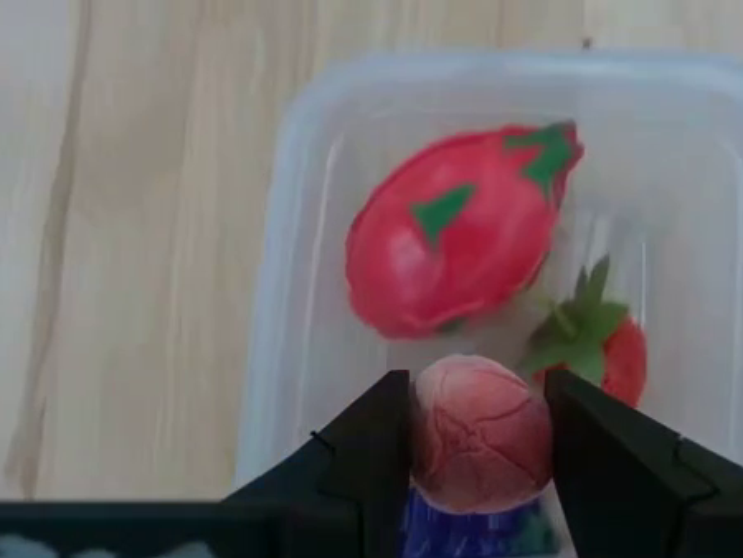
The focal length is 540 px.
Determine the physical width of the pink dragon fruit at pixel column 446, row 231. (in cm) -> 6.2 centimetres.
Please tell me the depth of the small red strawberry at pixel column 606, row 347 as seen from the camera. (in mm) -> 136 millimetres.
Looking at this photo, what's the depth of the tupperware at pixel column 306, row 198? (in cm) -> 14.4 centimetres.
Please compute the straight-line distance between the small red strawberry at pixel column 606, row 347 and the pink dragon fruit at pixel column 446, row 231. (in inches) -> 2.0 inches.
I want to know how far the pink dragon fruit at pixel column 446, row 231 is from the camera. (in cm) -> 12.9 centimetres.
